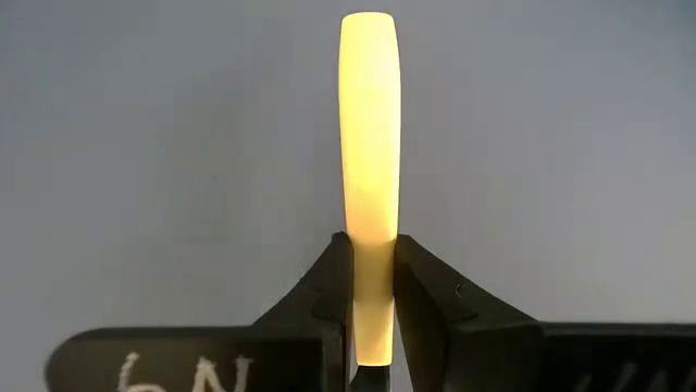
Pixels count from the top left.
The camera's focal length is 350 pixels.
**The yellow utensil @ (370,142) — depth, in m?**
0.083 metres

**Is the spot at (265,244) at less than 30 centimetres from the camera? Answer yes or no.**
yes

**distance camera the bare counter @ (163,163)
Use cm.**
13.9 centimetres

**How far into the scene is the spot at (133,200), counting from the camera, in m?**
0.136 metres

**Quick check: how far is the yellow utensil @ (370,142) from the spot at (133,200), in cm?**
10.3 centimetres

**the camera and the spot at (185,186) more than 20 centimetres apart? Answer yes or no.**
no

